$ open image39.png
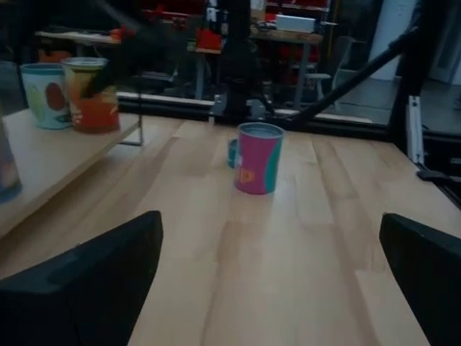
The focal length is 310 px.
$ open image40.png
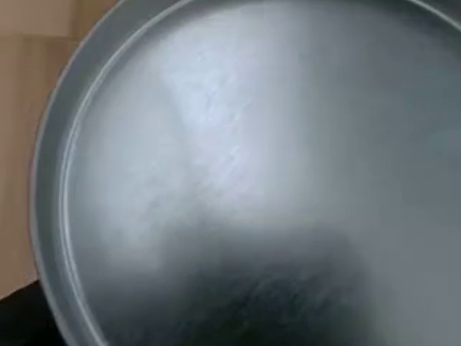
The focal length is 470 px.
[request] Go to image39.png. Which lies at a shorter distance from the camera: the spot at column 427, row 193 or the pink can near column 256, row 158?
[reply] pink can near column 256, row 158
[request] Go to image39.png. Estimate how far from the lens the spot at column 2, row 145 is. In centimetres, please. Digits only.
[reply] 29.0
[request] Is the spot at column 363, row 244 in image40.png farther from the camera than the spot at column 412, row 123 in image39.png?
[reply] nope
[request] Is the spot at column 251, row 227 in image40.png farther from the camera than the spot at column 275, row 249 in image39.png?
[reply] nope
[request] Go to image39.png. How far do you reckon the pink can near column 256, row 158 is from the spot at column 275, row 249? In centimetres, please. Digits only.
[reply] 12.6
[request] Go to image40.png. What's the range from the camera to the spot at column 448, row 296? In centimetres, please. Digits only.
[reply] 7.0
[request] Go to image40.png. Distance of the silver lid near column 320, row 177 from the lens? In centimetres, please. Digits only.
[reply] 7.5
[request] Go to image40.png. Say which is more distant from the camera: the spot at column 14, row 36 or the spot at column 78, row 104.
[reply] spot at column 14, row 36
